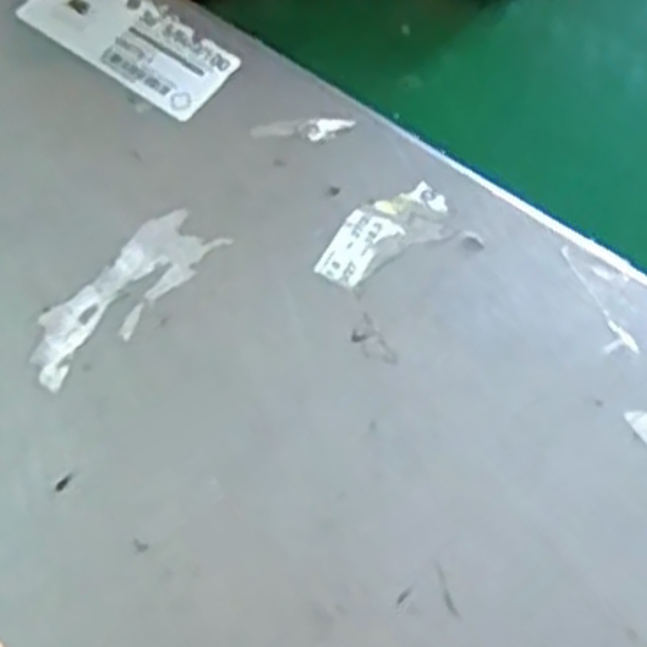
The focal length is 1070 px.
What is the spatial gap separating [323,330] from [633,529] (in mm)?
111

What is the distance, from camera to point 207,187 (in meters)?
0.36

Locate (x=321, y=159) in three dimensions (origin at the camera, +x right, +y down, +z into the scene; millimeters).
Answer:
(0, -55, 358)

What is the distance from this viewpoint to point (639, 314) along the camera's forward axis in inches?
12.77

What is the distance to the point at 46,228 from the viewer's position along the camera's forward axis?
0.35 m

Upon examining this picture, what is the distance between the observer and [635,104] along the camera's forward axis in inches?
15.14

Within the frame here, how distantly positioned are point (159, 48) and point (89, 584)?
185mm

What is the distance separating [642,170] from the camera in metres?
0.37

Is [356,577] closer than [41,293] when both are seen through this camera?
Yes

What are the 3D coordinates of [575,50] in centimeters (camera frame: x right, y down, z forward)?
(9.5, -10.3, 39.6)

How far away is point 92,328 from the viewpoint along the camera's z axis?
34.0 cm

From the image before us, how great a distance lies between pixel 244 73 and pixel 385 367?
0.12m

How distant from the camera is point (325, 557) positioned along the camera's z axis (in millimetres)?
304

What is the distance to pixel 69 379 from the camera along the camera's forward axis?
1.098 feet

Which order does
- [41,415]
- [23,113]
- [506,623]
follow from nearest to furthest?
[506,623], [41,415], [23,113]

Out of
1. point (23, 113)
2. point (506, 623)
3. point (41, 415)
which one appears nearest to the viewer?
point (506, 623)

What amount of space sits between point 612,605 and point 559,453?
0.149 ft

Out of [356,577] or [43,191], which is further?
[43,191]

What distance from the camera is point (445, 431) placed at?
1.034 ft

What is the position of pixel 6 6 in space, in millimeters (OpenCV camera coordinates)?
(-112, -113, 390)

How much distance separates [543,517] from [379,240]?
0.10 metres

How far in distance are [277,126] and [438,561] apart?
0.15 m

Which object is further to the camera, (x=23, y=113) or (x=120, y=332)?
(x=23, y=113)
